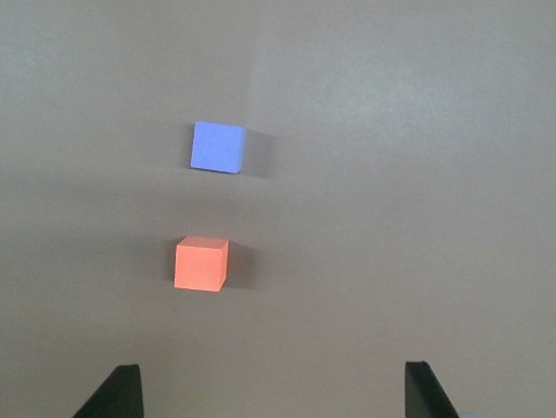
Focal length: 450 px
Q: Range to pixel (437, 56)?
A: Roughly 60.8 centimetres.
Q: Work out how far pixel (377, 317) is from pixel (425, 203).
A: Roughly 18.9 centimetres.
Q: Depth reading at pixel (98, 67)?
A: Roughly 64.0 centimetres.
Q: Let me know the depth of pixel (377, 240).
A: Roughly 65.6 centimetres.
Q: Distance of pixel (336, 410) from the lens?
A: Roughly 70.4 centimetres.
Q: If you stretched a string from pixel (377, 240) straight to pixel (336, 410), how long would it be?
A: Roughly 28.3 centimetres.
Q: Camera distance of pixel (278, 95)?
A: Roughly 63.0 centimetres.
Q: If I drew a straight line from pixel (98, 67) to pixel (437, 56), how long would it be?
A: Roughly 47.4 centimetres.
